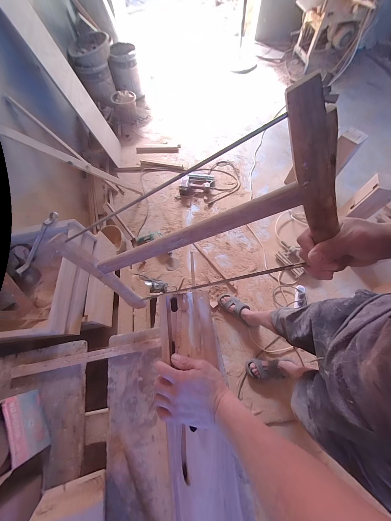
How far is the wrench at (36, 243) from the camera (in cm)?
64.9
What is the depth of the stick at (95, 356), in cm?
50.8
